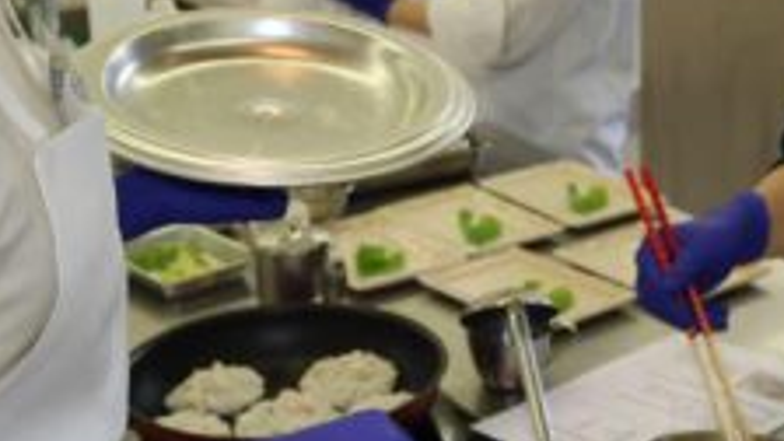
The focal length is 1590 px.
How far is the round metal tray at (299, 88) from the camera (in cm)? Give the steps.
Opposite edges: (86, 98), (475, 98)
Physical size ≈ 39.0 cm
Size in the image = 475 − 86 = 389 px
Distance from the camera = focal length × physical size / size in the image = 1590 × 39.0 / 389 = 159.4 cm
